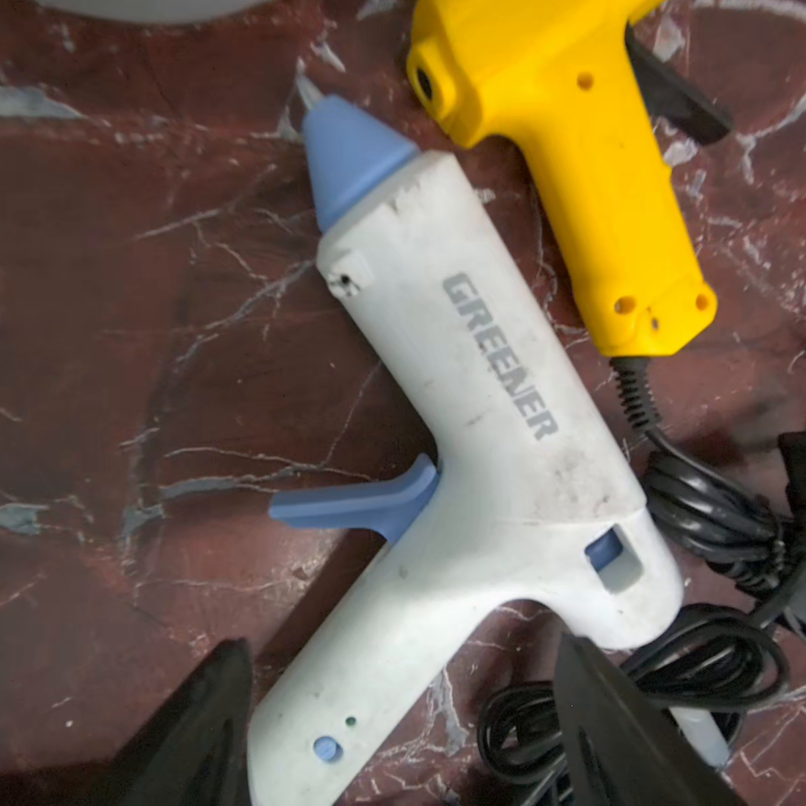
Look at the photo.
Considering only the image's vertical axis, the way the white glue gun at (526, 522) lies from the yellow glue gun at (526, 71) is down.
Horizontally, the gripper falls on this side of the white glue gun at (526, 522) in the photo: left
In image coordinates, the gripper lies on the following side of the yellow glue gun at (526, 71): left.
